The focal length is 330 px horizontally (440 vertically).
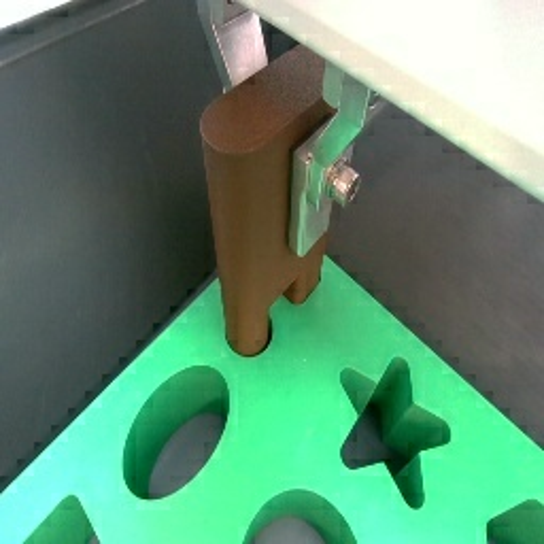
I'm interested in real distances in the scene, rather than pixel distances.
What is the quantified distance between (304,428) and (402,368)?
0.063m

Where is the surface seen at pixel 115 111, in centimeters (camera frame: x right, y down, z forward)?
(-8.0, -6.4, 17.6)

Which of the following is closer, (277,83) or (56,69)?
(277,83)

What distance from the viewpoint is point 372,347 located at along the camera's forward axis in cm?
18.1

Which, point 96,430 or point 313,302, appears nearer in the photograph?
point 96,430

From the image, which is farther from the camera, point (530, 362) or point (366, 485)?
point (530, 362)

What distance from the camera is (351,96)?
10.1 cm

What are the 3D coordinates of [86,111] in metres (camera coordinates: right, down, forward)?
(-0.090, -0.061, 0.165)

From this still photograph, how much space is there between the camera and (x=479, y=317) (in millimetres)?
211

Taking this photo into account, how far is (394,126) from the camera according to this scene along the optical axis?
0.232m

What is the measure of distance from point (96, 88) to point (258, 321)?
120mm

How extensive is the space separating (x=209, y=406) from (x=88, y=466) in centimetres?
6.8

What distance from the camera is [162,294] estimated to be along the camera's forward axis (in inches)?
9.04

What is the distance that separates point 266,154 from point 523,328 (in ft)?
0.625

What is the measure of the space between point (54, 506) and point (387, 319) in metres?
0.176

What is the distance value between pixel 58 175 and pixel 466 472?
8.71 inches

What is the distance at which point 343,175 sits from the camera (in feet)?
0.380

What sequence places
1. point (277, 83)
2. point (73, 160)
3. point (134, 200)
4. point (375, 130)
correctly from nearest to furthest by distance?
point (277, 83) → point (73, 160) → point (134, 200) → point (375, 130)

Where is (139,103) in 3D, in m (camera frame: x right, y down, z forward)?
(-0.071, -0.071, 0.184)

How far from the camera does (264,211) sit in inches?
4.80

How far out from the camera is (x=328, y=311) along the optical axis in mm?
192

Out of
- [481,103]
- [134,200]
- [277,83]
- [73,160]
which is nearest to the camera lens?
[481,103]

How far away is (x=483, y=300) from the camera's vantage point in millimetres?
210
